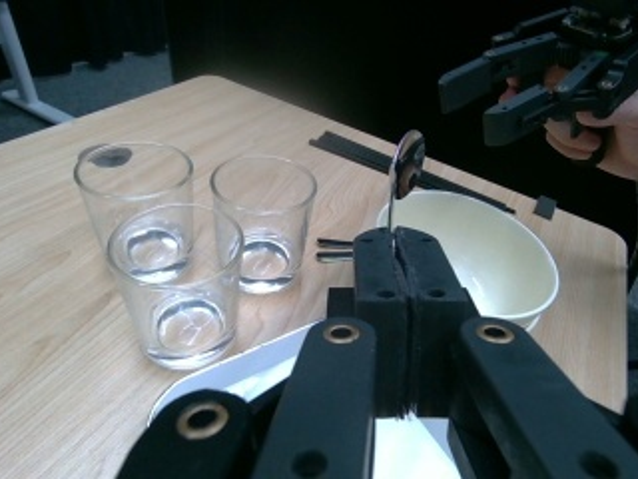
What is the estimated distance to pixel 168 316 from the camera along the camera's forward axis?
0.800 feet

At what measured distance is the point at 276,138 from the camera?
52.5 centimetres

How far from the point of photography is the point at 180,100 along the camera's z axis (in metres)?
0.571

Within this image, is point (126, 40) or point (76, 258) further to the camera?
point (126, 40)

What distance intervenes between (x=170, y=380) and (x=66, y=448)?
6.1 cm

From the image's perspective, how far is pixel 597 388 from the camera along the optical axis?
303mm

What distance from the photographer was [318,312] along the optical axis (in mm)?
331

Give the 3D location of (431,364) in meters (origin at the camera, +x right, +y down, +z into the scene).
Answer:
(0.021, 0.023, 0.079)

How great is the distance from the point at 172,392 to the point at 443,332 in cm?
20.9

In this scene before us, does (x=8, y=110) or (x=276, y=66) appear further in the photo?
(x=8, y=110)

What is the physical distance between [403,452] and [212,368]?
123 mm

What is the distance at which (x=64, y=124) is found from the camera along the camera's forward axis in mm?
490

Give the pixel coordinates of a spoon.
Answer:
(407, 166)

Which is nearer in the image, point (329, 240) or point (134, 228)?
point (134, 228)

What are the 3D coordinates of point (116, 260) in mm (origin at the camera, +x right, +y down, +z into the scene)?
(-109, 11, 241)

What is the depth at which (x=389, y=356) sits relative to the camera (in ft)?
0.262

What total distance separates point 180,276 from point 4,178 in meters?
0.208

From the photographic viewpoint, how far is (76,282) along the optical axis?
0.327 m
